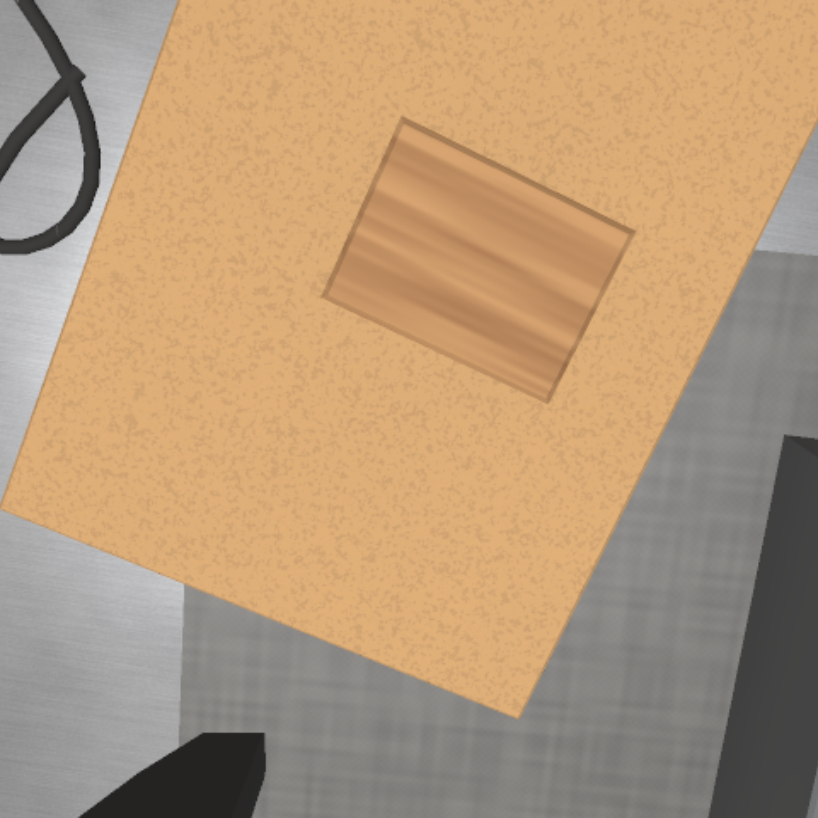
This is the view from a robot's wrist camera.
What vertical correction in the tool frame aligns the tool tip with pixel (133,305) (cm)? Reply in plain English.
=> Jog 5.0 cm up.
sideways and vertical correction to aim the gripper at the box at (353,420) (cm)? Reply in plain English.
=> 4.9 cm to the left and 2.6 cm up to line up with the box at (353,420).
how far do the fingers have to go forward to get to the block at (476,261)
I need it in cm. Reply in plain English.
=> About 3.8 cm, forward only.
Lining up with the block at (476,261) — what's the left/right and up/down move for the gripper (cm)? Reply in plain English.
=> 2.4 cm to the left and 6.1 cm up to line up with the block at (476,261).
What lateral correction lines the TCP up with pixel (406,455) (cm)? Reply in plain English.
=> Around 3.8 cm to the left.
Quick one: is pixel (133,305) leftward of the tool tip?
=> yes
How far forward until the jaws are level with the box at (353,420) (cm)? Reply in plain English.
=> Roughly 8.6 cm ahead of the tips.
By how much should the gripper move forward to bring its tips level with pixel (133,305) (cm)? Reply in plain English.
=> Estimated 8.7 cm.
